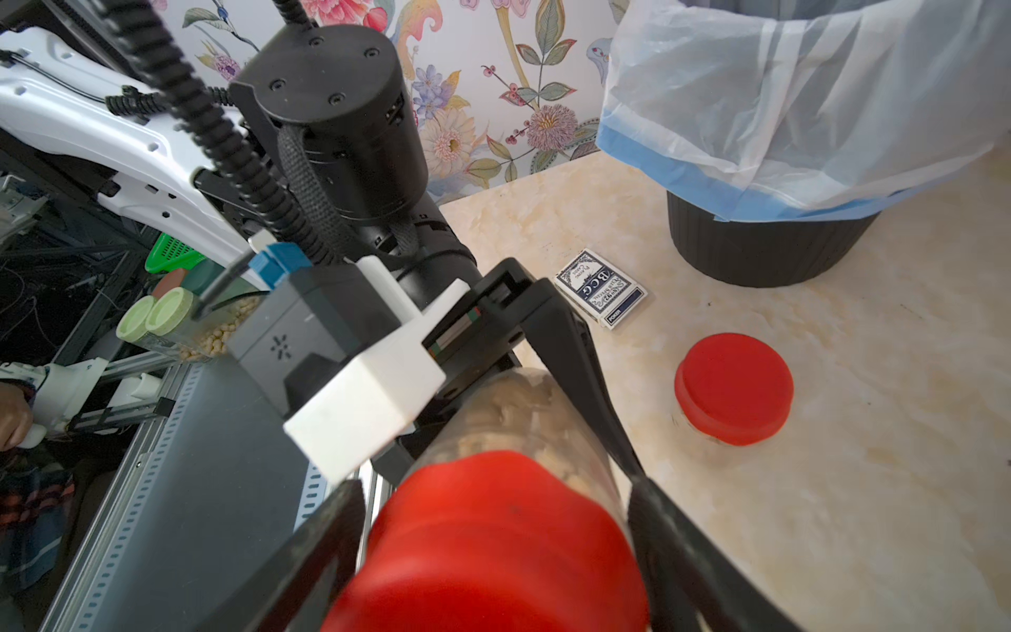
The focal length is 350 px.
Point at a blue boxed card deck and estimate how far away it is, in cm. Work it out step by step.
Pixel: (601, 287)
Endpoints: (572, 260), (628, 314)
Size in the image = sqrt((628 - 572)^2 + (314 - 260)^2) = 78 px
Actual size: about 10.3 cm
Distance from the camera = focal length * actual size / size in the image = 350 * 10.3 / 78 = 46.2 cm
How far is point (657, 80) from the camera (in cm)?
25.1
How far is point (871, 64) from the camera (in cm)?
18.4
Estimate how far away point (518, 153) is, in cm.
68.3
